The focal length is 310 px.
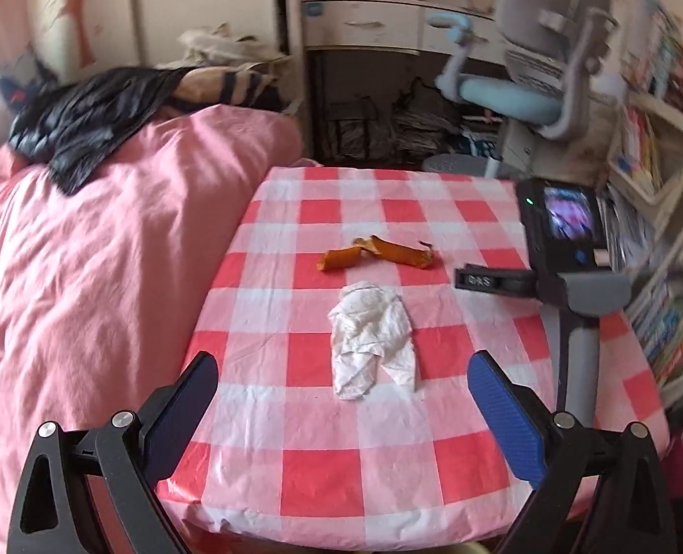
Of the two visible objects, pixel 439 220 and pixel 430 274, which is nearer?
pixel 430 274

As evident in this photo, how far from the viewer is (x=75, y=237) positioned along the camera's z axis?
28.9cm

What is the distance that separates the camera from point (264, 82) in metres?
0.63

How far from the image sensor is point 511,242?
0.37 meters

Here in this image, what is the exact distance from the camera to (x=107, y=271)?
0.831 feet

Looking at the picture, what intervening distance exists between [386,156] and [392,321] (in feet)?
4.19

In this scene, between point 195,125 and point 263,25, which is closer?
point 195,125

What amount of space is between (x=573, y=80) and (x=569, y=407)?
0.71 m

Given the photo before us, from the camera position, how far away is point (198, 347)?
0.26 m

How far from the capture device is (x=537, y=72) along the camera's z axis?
52.9cm

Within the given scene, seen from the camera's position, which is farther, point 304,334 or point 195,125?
point 195,125

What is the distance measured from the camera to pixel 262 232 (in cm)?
37.5

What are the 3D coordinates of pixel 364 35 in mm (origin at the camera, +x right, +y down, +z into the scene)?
(80, -838, 842)

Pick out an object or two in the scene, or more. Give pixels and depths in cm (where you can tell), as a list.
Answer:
- red-and-white checked table (293, 454): 19.9 cm
- crumpled white tissue (373, 338): 26.2 cm
- black jacket (86, 121)
- pink-covered bed (55, 262)
- orange peel (379, 251): 33.7 cm

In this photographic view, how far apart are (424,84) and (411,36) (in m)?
0.56

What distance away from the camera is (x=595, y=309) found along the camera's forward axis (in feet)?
0.53

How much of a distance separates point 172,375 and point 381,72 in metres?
1.62

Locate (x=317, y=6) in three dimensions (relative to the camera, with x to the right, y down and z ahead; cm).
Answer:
(-8.3, -92.4, 76.2)
